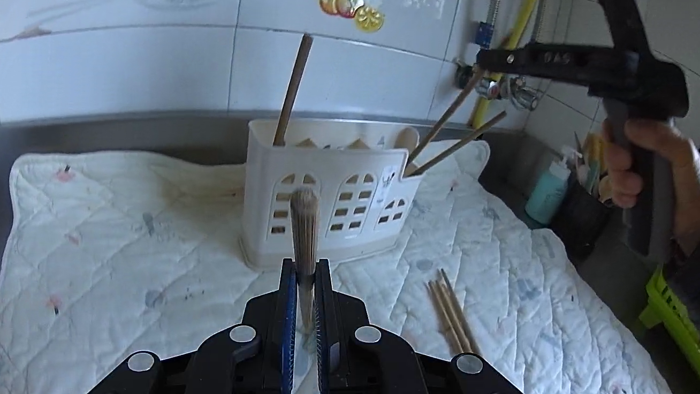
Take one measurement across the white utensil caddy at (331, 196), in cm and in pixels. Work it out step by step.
Physical size ≈ 15.5 cm
Edges: (331, 119), (331, 262)
Size in the image = 262 - 119 = 143 px
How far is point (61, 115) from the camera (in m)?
0.325
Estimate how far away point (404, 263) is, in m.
0.383
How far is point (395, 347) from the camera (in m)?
0.071
